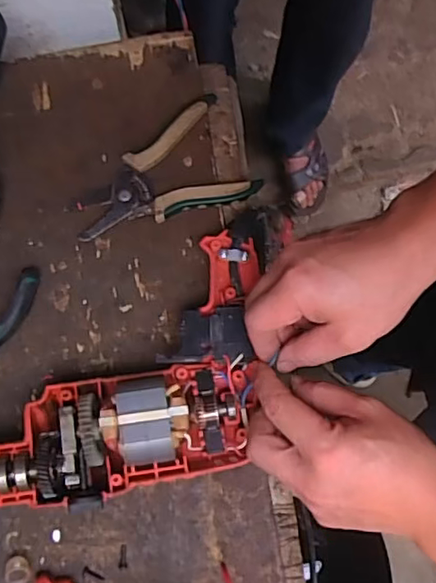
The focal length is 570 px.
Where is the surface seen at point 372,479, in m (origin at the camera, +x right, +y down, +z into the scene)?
(0.091, 0.111, 0.331)

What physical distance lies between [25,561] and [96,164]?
1.068 ft

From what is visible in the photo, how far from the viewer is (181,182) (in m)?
0.494

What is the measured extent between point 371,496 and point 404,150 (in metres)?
1.215

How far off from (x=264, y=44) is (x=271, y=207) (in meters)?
0.424

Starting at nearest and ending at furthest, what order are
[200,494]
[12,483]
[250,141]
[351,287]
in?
[351,287]
[12,483]
[200,494]
[250,141]

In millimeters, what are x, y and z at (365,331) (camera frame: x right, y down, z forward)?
(91, 25, 351)

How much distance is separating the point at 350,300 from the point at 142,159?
0.778 feet

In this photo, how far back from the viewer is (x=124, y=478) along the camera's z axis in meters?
0.395

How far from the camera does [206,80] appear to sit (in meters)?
0.533

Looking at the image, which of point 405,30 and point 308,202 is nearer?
point 308,202

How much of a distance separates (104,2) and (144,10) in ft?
2.829

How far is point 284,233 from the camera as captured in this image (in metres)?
1.405

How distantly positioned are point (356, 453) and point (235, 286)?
0.170 m

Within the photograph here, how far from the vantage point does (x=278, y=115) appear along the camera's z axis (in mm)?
1160

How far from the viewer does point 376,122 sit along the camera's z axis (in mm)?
1416

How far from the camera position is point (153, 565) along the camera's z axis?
1.360 feet

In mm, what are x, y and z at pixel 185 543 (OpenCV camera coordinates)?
(-25, 192, 420)

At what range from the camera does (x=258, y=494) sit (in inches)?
16.92

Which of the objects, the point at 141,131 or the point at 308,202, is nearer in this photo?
the point at 141,131

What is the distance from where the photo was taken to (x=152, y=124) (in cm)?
51.1

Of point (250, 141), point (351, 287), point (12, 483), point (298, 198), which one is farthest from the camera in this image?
point (250, 141)
